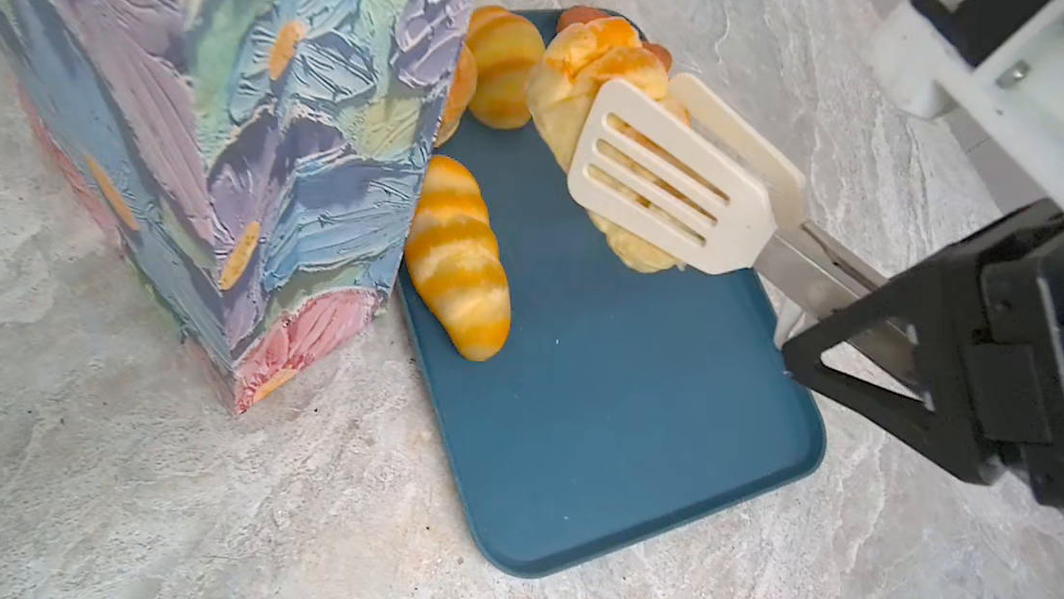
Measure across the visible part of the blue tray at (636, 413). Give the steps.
Physical size ≈ 28.0 cm
Edges: (515, 131), (666, 529)
Size in the image = √((666 - 515)² + (529 - 131)²) = 426 px
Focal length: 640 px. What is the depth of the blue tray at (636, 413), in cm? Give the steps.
Distance = focal length × physical size / size in the image = 640 × 28.0 / 426 = 42.1 cm
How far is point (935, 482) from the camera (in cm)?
47.5
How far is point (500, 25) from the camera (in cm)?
45.0
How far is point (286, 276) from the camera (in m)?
0.280
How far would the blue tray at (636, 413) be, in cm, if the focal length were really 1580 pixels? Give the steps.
Distance = focal length × physical size / size in the image = 1580 × 28.0 / 426 = 103.8 cm
